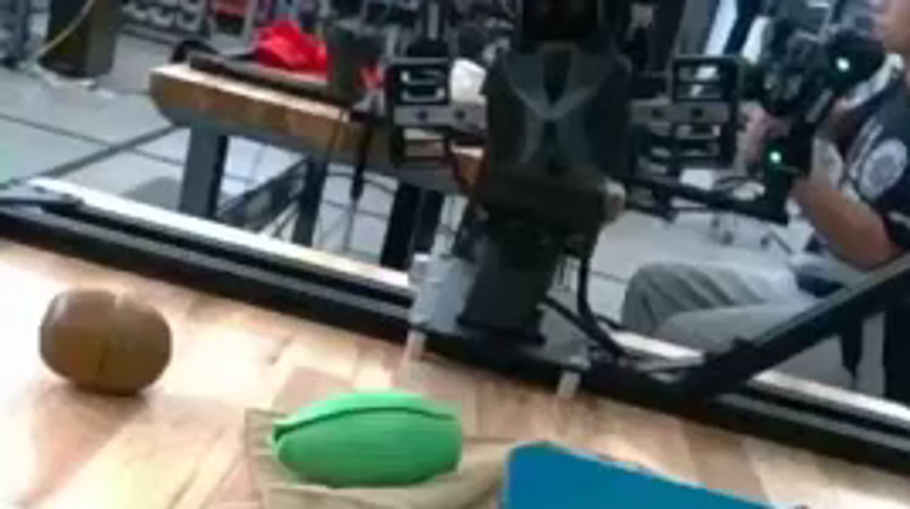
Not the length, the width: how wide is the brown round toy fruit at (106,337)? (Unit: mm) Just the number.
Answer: 62
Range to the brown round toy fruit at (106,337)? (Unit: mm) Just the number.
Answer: 555
